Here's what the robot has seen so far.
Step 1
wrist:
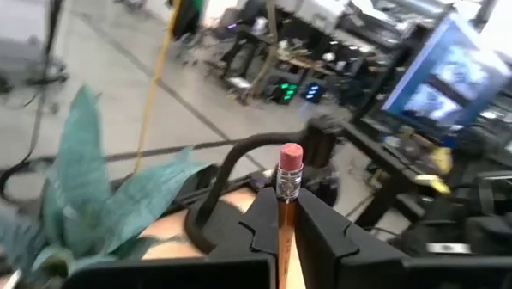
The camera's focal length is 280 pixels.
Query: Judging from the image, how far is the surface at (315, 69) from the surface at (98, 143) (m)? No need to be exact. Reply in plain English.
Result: I'd say 5.0m.
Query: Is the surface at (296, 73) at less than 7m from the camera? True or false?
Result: True.
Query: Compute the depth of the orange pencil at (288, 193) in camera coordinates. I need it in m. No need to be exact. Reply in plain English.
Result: The camera is 0.1m from the orange pencil at (288, 193).
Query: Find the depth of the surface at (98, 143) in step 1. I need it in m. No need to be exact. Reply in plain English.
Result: The camera is 0.3m from the surface at (98, 143) in step 1.
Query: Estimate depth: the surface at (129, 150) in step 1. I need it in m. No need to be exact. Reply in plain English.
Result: Somewhere near 2.1m.
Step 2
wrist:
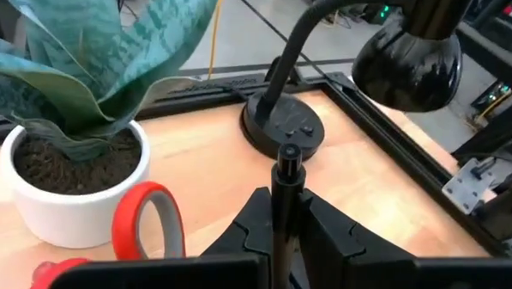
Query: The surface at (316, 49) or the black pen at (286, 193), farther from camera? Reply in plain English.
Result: Farther: the surface at (316, 49)
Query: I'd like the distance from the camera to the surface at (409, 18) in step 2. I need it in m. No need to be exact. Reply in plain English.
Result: Approximately 0.3m.
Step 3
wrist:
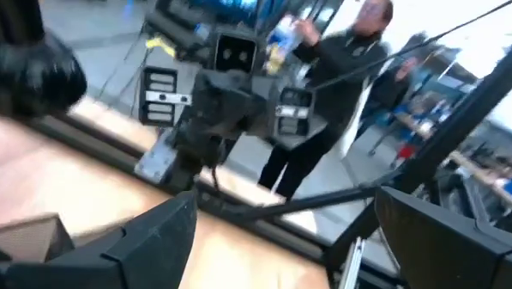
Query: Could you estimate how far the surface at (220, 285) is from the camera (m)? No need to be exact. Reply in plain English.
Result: I'd estimate 0.4m.
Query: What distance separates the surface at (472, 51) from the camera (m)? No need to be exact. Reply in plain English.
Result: Around 2.9m.
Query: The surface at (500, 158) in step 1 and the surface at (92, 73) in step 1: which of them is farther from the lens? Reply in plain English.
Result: The surface at (92, 73) in step 1 lies farther out.
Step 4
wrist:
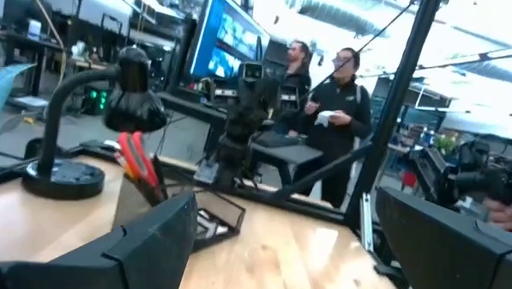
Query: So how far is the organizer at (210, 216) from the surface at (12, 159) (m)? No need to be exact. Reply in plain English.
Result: Somewhere around 2.7m.
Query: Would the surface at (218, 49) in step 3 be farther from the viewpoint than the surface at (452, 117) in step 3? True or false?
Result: False.
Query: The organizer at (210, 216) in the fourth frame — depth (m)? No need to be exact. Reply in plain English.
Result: 0.6m from the camera.
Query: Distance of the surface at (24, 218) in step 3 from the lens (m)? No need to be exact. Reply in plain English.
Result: It's about 0.4m away.
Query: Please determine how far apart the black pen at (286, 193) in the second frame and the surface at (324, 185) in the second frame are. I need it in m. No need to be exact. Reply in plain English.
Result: Approximately 0.3m.
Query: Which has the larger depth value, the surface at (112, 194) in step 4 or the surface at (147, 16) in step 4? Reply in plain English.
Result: The surface at (147, 16) in step 4 lies farther out.
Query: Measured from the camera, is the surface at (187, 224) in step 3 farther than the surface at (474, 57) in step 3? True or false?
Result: False.
